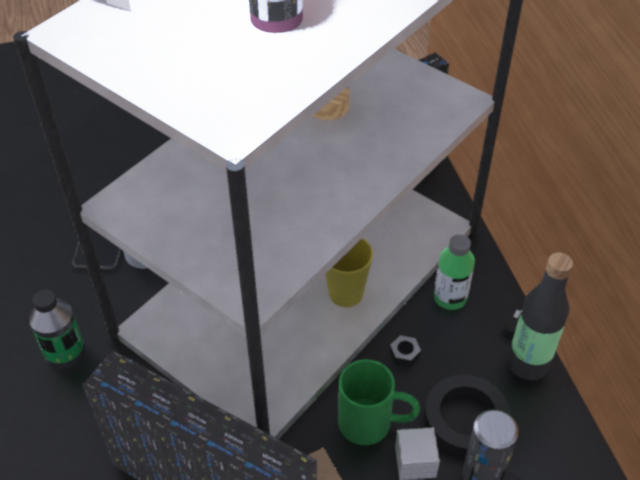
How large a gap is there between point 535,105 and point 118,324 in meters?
0.854

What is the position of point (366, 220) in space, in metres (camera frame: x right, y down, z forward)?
(0.057, -0.024, 1.104)

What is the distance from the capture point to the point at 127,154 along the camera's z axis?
1585 mm

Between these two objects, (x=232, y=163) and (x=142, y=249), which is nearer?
(x=232, y=163)

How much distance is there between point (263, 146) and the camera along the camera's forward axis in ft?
2.683

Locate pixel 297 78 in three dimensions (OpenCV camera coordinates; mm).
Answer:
(-22, -157, 871)

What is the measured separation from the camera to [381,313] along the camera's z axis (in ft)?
4.384

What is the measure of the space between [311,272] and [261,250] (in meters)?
0.069

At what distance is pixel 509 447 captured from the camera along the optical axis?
1073 mm

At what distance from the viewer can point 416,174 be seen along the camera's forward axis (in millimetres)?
1155

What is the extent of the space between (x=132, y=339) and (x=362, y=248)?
362 millimetres

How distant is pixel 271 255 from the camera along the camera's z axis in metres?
1.068

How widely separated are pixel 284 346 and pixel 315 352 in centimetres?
4.6

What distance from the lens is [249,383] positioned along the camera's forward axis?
49.54 inches

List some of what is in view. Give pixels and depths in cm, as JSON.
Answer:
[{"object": "can", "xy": [490, 446], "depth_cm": 106.9}, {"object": "mug", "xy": [369, 390], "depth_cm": 123.8}]

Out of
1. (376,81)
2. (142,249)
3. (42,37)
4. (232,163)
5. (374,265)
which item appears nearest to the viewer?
(232,163)

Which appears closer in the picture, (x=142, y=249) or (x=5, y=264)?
(x=142, y=249)

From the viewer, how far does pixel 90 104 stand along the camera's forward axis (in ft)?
5.490
